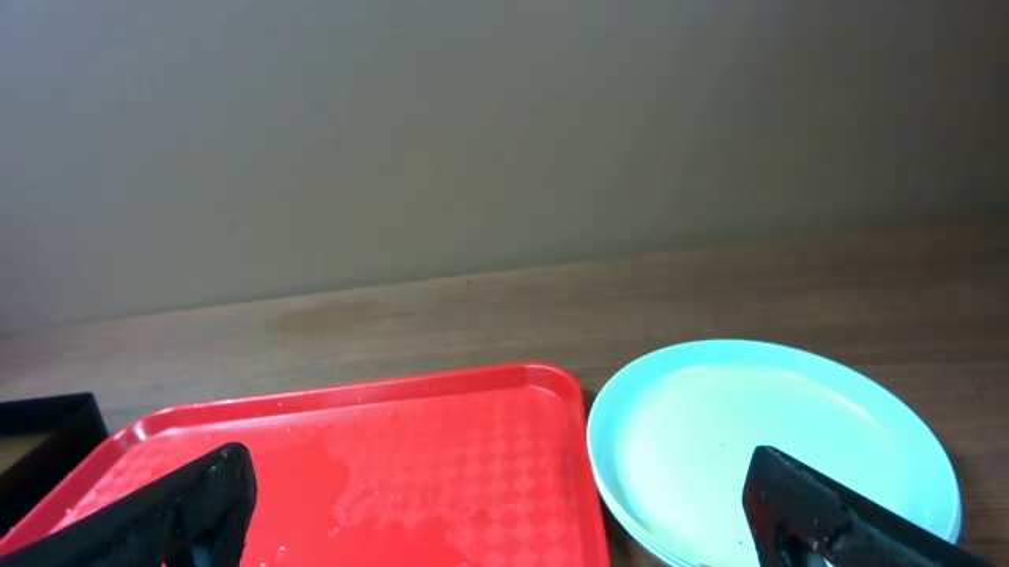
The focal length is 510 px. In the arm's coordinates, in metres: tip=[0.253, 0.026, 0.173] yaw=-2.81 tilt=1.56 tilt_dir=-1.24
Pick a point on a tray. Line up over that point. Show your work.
Tray: at (421, 470)
Spot straight below the gripper: below the picture
Error right in the picture: about -0.090 m
Error up in the picture: about 0.194 m
Picture right, in the arm's axes = (cos(yaw), sin(yaw)) = (cos(-2.81), sin(-2.81)) = (-0.946, -0.326)
Picture up, in the arm's axes = (-sin(yaw), cos(yaw)) = (0.326, -0.946)
Move = error right * picture right + error up * picture up = -0.090 * (-0.946, -0.326) + 0.194 * (0.326, -0.946) = (0.148, -0.154) m
Target = tip + move = (0.253, 0.026) + (0.148, -0.154) = (0.401, -0.128) m
Distance to move = sqrt(0.148^2 + (-0.154)^2) = 0.214 m
Already lined up (within 0.02 m)? 0.214 >= 0.02, so no
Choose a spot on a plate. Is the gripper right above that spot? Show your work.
Plate: at (710, 399)
Spot straight below the gripper: below the picture
Error right in the picture: about 0.115 m
Error up in the picture: about 0.214 m
Picture right, in the arm's axes = (cos(yaw), sin(yaw)) = (cos(-2.81), sin(-2.81)) = (-0.946, -0.326)
Picture up, in the arm's axes = (-sin(yaw), cos(yaw)) = (0.326, -0.946)
Move = error right * picture right + error up * picture up = 0.115 * (-0.946, -0.326) + 0.214 * (0.326, -0.946) = (-0.039, -0.240) m
Target = tip + move = (0.253, 0.026) + (-0.039, -0.240) = (0.214, -0.214) m
Distance to move = sqrt((-0.039)^2 + (-0.240)^2) = 0.243 m
Lined up (within 0.02 m)? 0.243 >= 0.02, so no
